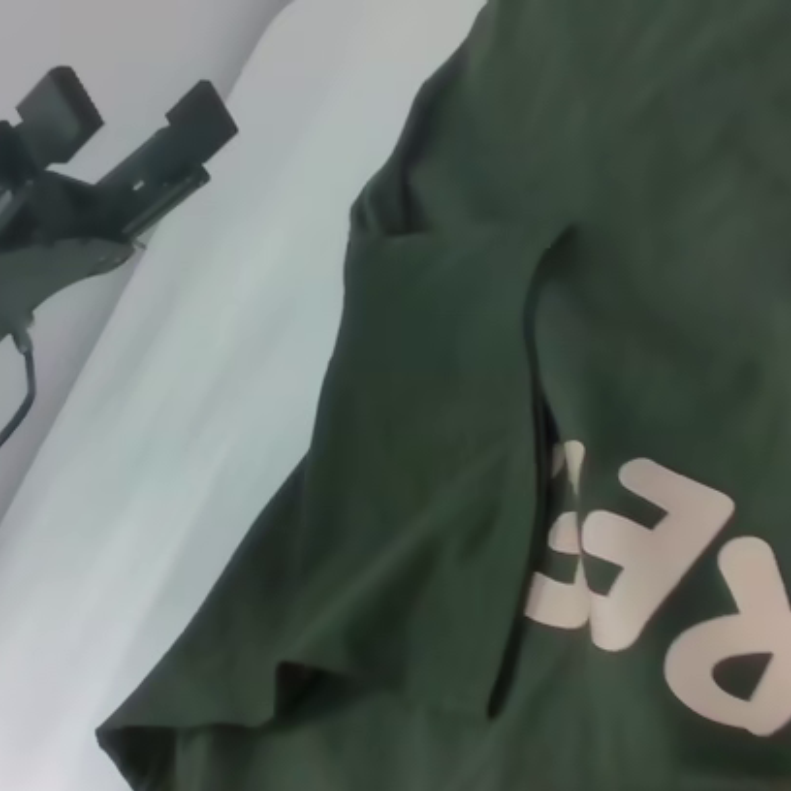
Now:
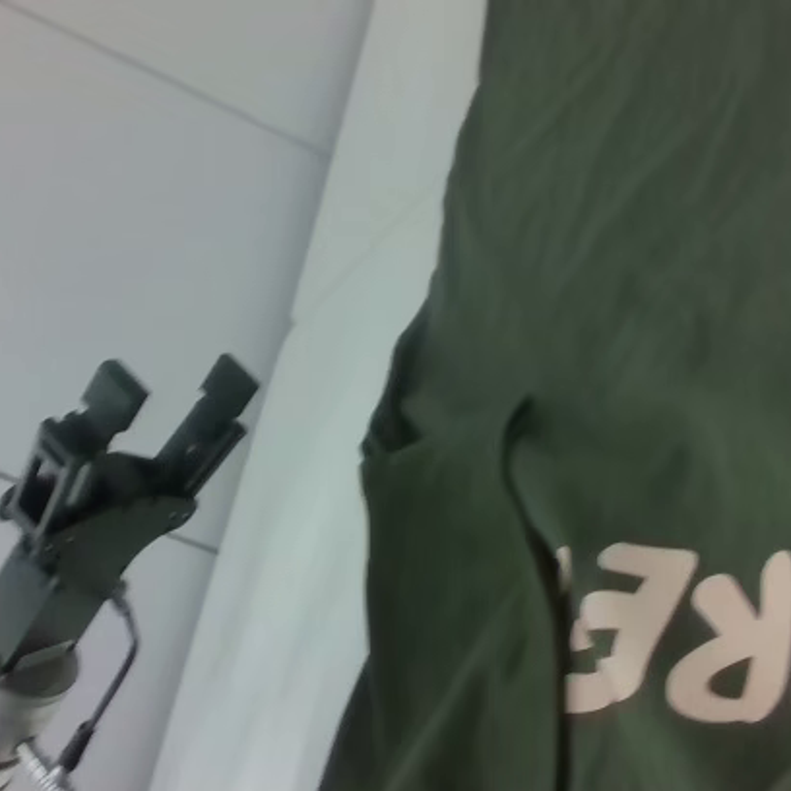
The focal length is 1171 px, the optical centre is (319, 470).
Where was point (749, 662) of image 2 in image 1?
[768, 659]
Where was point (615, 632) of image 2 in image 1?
[619, 570]
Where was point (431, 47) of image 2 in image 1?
out of view
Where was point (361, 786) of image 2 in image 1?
[267, 596]
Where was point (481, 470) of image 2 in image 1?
[495, 300]
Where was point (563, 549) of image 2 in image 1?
[575, 444]
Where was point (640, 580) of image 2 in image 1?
[662, 514]
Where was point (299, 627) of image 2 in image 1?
[228, 377]
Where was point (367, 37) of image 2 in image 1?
out of view
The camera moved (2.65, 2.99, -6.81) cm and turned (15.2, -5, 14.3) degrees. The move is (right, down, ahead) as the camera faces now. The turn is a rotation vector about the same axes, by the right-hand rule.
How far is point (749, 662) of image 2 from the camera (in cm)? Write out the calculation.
In image 1: (768, 659)
Lens distortion: small
Without the rotation = (768, 659) rotated by (-15.2, 5, -14.3) degrees = (1005, 863)
Shift in x = 1005 - 749 = 256 px
Pixels from centre = 1005 - 319 = 686 px
Depth = (focal length · move right - pixels from centre · move ahead) / shift = (1171 · 2.65 - 686 · (-6.81)) / 256 = (3103.15 - (-4671.66)) / 256 = 7774.81 / 256 = 30.4 cm
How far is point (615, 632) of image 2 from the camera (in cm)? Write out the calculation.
In image 1: (619, 570)
Lens distortion: small
Without the rotation = (619, 570) rotated by (-15.2, 5, -14.3) degrees = (807, 803)
Shift in x = 807 - 615 = 192 px
Pixels from centre = 807 - 319 = 488 px
Depth = (focal length · move right - pixels from centre · move ahead) / shift = (1171 · 2.65 - 488 · (-6.81)) / 192 = (3103.15 - (-3323.28)) / 192 = 6426.43 / 192 = 33.5 cm
